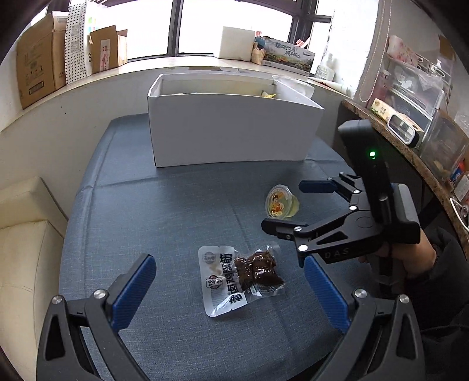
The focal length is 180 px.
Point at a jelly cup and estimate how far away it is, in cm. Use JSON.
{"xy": [282, 202], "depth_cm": 22.1}
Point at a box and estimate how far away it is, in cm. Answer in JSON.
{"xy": [231, 135], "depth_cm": 26.3}
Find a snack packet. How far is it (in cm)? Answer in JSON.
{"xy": [240, 278], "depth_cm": 16.8}
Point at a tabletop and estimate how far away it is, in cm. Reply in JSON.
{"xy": [152, 211], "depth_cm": 21.7}
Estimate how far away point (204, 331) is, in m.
0.136
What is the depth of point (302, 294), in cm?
17.1
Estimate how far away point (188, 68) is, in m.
0.372
